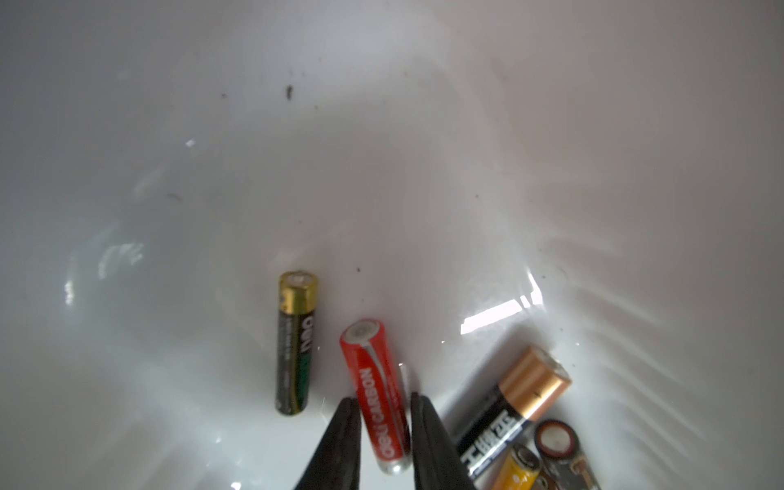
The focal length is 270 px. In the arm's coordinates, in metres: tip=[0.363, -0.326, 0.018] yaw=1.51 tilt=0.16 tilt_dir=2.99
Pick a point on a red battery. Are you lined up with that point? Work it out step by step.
Red battery: pixel (373, 381)
Spot straight below the gripper: (387, 410)
Error right in the image: about -0.004 m
Error up in the image: about 0.017 m
Image right, in the arm's axes = (cos(yaw), sin(yaw)) = (cos(1.51), sin(1.51)) = (0.061, 0.998)
Image up, in the arm's axes = (-sin(yaw), cos(yaw)) = (-0.998, 0.061)
Move = error right * image right + error up * image up = -0.004 * (0.061, 0.998) + 0.017 * (-0.998, 0.061) = (-0.017, -0.003) m
Goal = tip + move = (0.363, -0.326) + (-0.017, -0.003) = (0.346, -0.329) m
Length of the move = sqrt((-0.017)^2 + (-0.003)^2) = 0.017 m
Lined up (within 0.02 m)? 0.017 < 0.02, so yes
